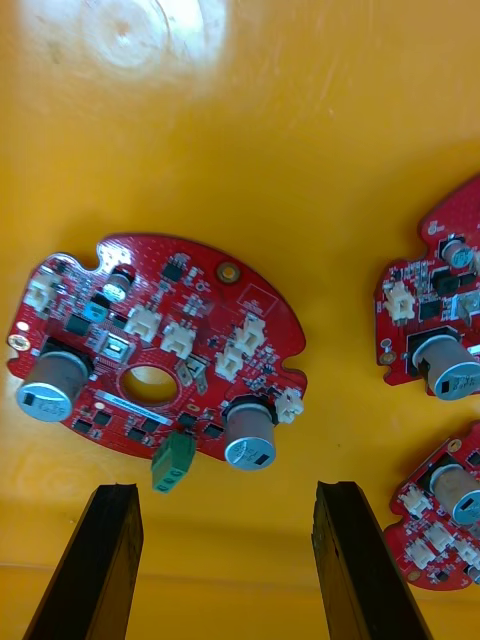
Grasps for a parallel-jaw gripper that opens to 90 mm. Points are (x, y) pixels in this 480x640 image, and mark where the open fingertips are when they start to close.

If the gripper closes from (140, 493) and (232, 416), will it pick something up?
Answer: No

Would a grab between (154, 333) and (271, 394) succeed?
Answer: No

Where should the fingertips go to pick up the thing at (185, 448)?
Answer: [[131, 436], [209, 470]]

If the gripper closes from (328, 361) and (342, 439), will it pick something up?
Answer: No

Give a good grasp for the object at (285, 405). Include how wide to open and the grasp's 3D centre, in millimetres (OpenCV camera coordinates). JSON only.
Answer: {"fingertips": [[248, 382], [281, 453]], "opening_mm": 37, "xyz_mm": [12, 36, 130]}

